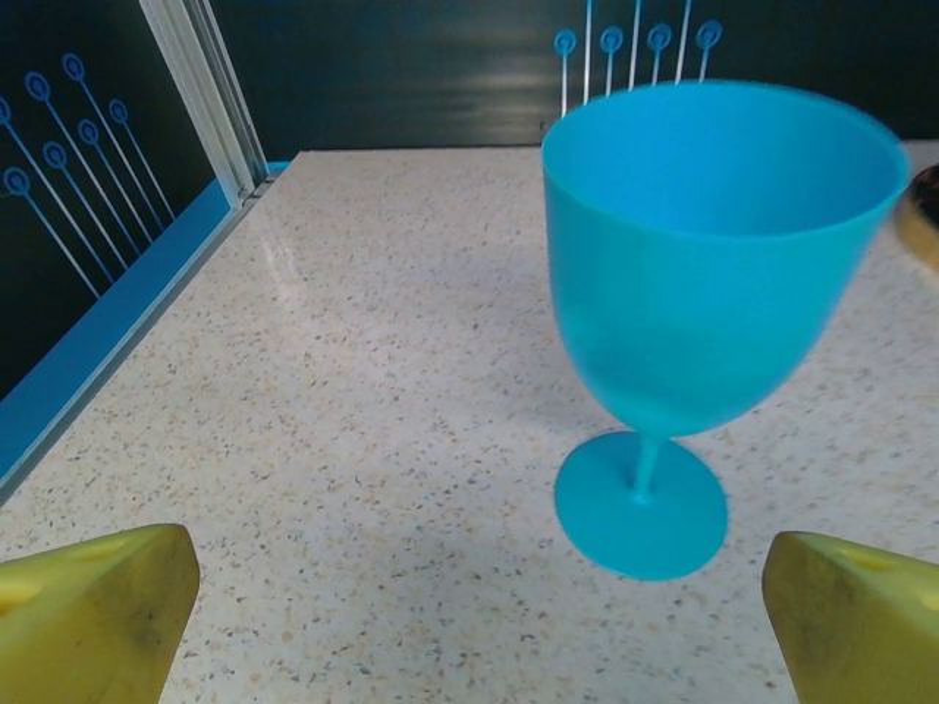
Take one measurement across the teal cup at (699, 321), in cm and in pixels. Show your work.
Physical span ~ 7.3 cm
Opposite edges: (547, 243), (794, 370)
Span in pixels = sqrt((794 - 547)**2 + (370 - 243)**2) = 278 px
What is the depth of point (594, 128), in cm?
16.4
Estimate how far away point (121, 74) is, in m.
0.444
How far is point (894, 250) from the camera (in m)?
0.363
